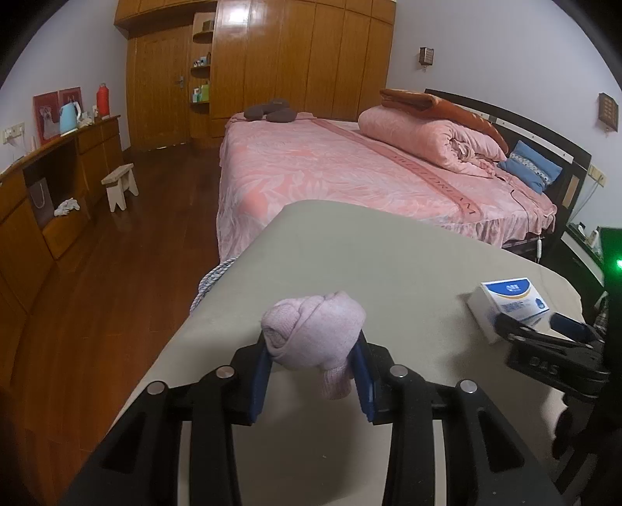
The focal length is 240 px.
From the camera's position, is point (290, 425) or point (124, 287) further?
point (124, 287)

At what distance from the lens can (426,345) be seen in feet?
0.549

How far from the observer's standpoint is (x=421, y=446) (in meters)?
0.041

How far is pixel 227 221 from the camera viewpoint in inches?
23.16

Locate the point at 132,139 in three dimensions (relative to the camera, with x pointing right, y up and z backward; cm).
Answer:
(-250.3, 176.1, -228.6)

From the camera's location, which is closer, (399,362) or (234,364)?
(234,364)

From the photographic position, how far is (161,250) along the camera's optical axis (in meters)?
1.051

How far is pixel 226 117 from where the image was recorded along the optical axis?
2.283 metres

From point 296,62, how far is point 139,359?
310.2 centimetres

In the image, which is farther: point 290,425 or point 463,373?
point 463,373

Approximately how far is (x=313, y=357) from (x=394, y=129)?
1169 mm

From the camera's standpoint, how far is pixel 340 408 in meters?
0.128

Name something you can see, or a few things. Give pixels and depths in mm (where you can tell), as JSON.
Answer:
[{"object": "pink sock", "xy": [313, 334], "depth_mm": 91}, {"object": "box", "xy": [505, 299], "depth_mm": 170}, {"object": "cabinet", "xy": [58, 175]}, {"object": "desk", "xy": [350, 253], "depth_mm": 245}, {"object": "bed", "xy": [350, 167], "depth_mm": 661}, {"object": "floor", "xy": [116, 272], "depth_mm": 883}]

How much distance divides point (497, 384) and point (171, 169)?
2.581 m

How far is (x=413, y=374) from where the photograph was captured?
70 millimetres

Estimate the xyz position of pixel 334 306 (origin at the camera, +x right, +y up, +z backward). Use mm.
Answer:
(10, -17, -98)

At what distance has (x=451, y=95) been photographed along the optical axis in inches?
63.91

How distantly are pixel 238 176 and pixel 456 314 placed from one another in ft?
1.808
